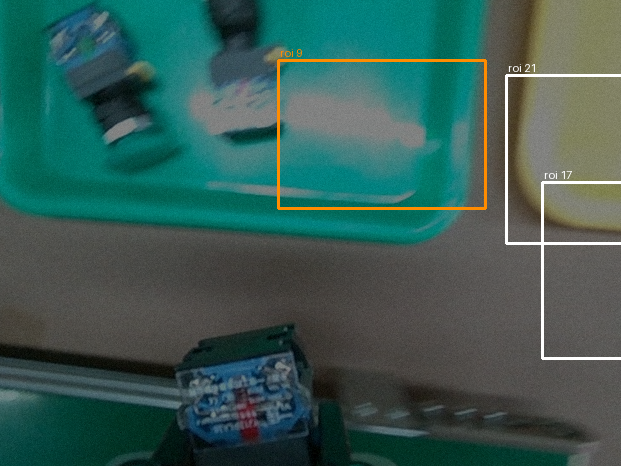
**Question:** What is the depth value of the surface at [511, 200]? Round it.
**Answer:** 28 cm

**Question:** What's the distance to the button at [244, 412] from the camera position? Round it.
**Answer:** 14 cm

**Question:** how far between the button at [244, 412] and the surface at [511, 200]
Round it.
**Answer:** 20 cm

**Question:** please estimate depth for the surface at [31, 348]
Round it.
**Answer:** 29 cm

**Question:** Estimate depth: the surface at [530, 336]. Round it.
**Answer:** 29 cm

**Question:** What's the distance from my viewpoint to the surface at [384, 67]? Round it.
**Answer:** 27 cm

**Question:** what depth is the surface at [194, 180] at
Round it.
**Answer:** 28 cm

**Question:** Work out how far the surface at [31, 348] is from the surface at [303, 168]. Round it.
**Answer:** 20 cm

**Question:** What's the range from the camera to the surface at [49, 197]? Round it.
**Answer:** 26 cm

